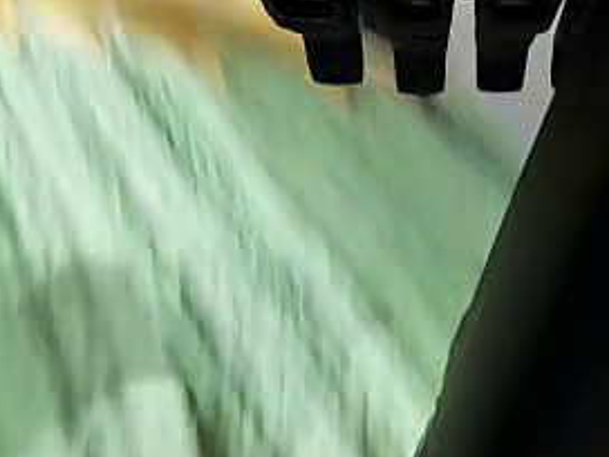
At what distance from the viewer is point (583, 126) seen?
52mm

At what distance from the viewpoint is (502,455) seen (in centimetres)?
6.5

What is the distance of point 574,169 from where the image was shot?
5.4cm

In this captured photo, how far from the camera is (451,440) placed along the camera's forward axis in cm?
7.3

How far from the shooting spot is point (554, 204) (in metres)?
0.056

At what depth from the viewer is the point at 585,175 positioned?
52 mm

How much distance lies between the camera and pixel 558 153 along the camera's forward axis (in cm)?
5.5

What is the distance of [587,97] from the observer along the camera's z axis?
51mm
